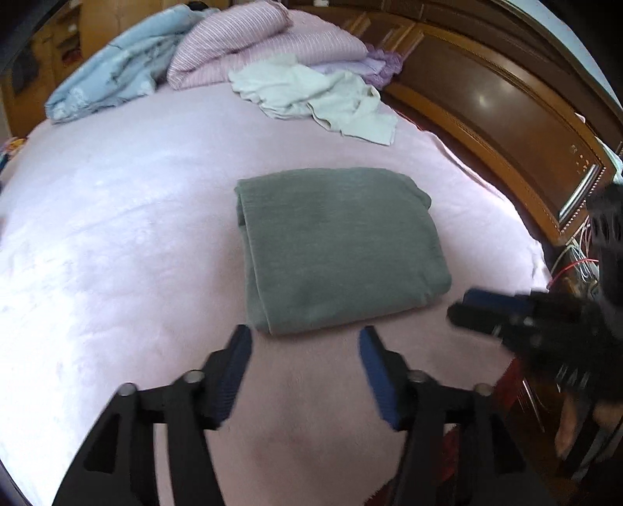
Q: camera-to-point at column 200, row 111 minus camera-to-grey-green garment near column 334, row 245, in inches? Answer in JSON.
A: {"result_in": 7.9}
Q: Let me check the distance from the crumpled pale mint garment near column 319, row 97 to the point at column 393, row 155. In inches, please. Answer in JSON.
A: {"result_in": 7.1}
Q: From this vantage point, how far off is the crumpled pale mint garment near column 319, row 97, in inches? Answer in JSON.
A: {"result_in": 14.7}
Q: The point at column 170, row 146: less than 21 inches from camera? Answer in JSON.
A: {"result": true}
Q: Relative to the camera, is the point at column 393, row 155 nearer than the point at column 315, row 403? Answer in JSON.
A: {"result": false}
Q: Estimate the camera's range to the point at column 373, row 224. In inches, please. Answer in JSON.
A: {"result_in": 7.7}
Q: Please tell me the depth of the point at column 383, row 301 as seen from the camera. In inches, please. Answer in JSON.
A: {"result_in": 6.8}
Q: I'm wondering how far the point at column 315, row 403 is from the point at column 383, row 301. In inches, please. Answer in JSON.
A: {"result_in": 3.7}
